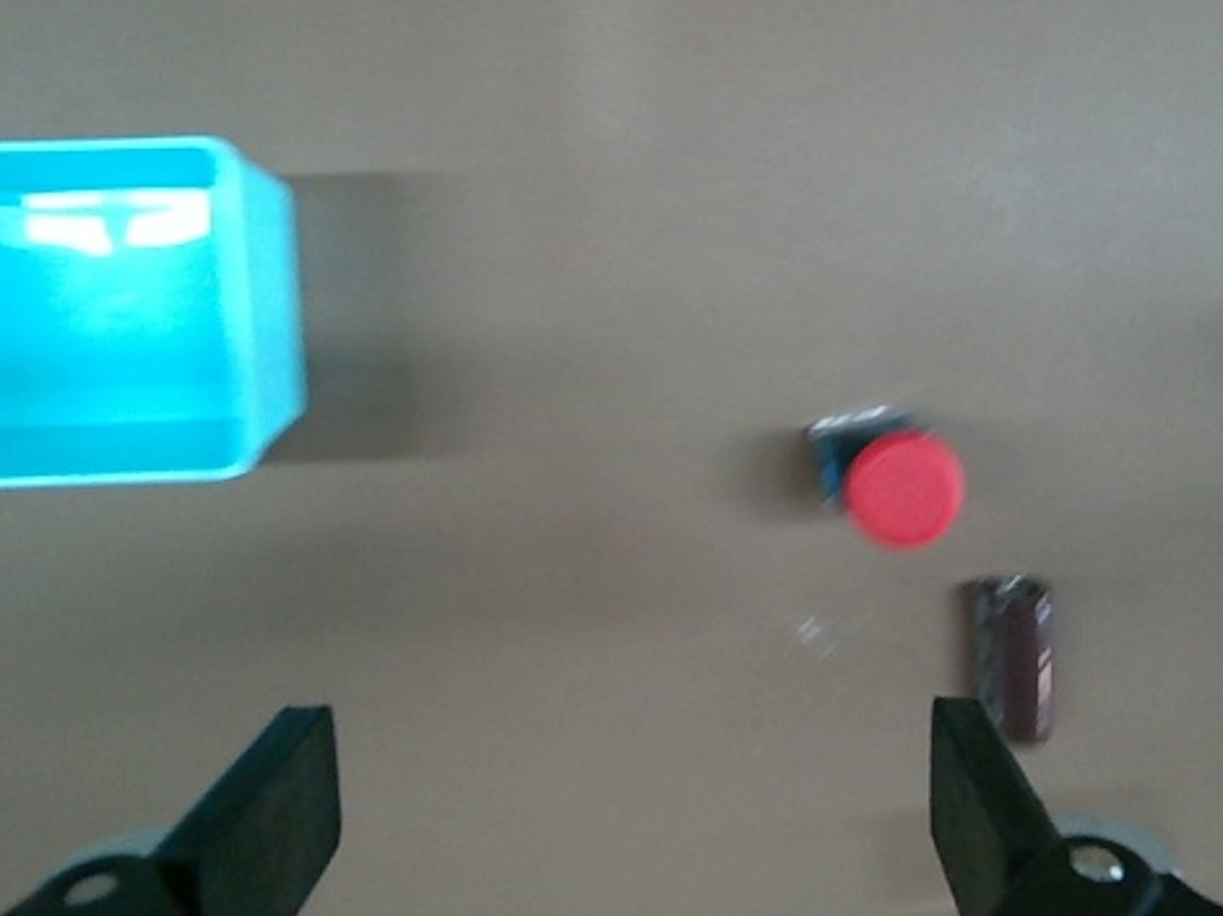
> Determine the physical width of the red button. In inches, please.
roughly 1.5 inches
